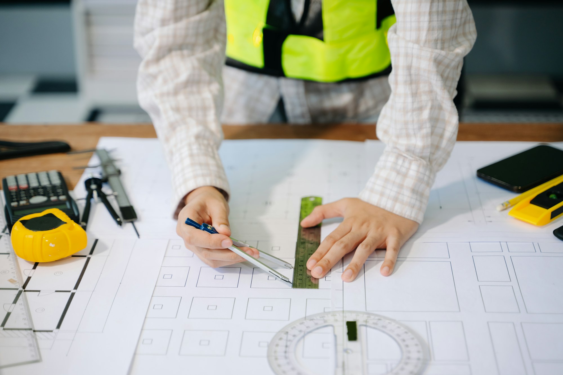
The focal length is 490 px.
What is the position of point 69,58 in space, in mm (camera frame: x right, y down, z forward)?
(-1222, -743, 2797)

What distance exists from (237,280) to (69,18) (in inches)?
95.8

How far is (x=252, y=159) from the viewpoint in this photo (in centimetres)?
106

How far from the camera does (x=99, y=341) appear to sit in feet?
2.05

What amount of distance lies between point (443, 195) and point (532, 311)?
0.31m

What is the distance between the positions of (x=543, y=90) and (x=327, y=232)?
2134 millimetres

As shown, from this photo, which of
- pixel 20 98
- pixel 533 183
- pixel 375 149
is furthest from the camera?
pixel 20 98

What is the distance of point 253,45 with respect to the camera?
1091 millimetres

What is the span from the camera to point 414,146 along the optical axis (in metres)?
0.82

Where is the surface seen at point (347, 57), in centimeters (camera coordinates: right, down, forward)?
(14, -28, 104)

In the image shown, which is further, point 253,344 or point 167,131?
point 167,131

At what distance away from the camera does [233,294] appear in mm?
697

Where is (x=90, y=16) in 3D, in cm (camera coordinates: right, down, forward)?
(-79, -71, 202)

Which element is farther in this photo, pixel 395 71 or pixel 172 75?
pixel 172 75

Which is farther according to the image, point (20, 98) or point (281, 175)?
point (20, 98)

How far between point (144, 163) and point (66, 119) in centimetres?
157

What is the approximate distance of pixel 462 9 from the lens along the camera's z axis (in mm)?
771

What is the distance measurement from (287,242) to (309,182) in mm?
202

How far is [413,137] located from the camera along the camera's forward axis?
0.82 meters

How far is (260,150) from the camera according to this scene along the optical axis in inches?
42.9

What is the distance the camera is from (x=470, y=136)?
1.10 meters

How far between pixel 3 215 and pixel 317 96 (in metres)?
0.73

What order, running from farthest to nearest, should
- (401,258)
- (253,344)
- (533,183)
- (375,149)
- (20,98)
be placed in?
(20,98)
(375,149)
(533,183)
(401,258)
(253,344)
